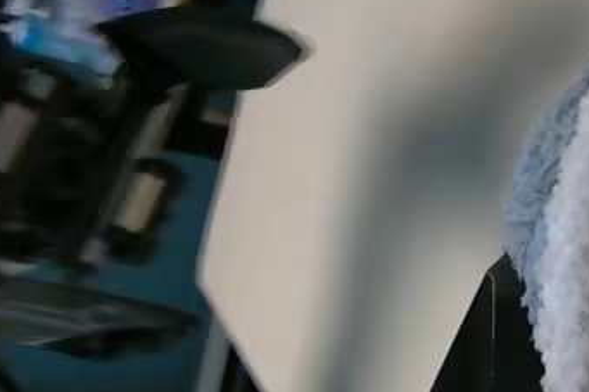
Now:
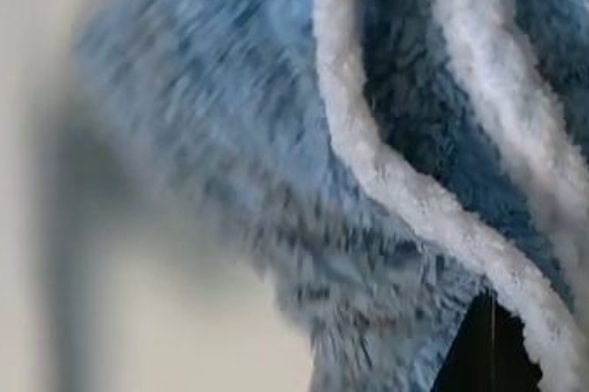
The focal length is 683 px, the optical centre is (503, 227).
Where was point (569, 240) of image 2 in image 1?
moved
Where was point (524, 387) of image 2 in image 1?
on the gripper
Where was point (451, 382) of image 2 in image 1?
on the gripper
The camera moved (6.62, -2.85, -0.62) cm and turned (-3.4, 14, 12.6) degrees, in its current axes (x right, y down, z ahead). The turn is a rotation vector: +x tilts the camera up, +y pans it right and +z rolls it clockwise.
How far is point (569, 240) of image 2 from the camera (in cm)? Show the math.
Match in image 1: it moved, so can't triangulate
Estimated depth: about 9.6 cm
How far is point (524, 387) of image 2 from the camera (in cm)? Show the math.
Match in image 1: it moves with the camera, so can't triangulate
Estimated depth: about 8.7 cm
